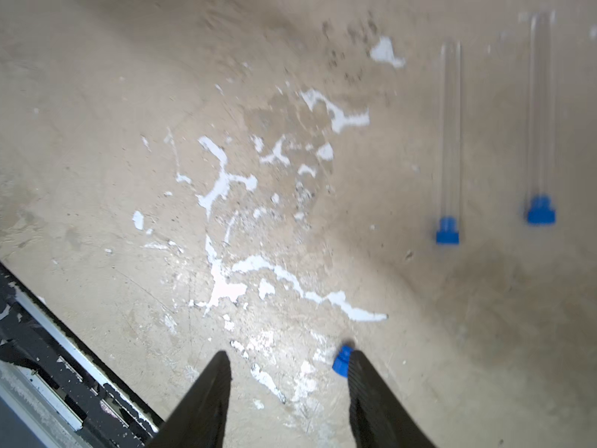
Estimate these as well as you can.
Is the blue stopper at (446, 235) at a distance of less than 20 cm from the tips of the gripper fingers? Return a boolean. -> true
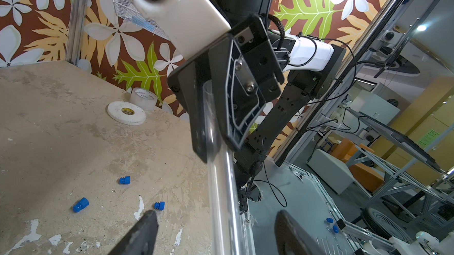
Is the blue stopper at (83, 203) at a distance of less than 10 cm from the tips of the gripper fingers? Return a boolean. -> false
